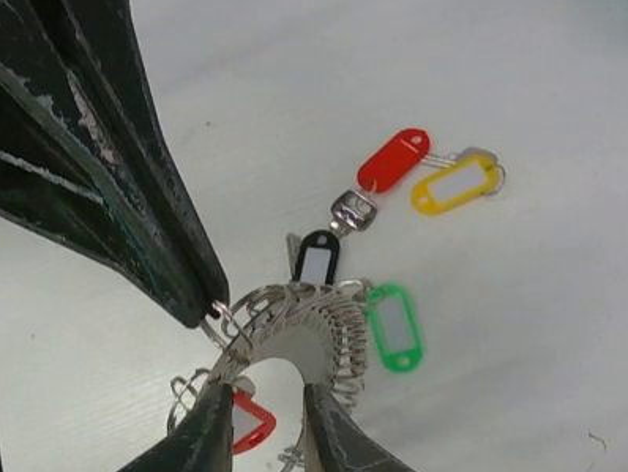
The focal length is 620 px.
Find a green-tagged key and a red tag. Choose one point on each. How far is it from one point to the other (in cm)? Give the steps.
Green-tagged key: pixel (390, 307), depth ~ 32.7 cm
Red tag: pixel (404, 150), depth ~ 34.9 cm
Gap across the image ~ 9.0 cm
Depth gap = 34.9 - 32.7 = 2.2 cm
Straight-line distance = sqrt(gap across the image**2 + depth gap**2) = sqrt(9.0**2 + 2.2**2) = 9.3 cm
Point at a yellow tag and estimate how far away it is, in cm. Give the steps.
Position in the image: (456, 185)
Edge pixels: (413, 206), (496, 164)
Apparent size = sqrt((496 - 413)**2 + (206 - 164)**2) = 93 px
Real size ~ 5.0 cm
Distance from the camera = focal length * real size / apparent size = 620 * 5.0 / 93 = 33.3 cm
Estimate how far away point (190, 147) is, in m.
0.384
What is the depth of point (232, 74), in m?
0.393
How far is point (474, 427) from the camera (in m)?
0.302
